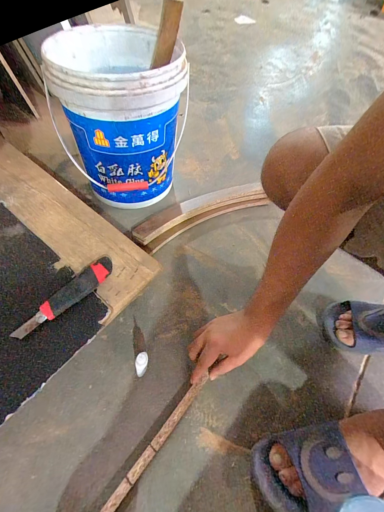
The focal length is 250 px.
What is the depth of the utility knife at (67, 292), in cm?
42.1
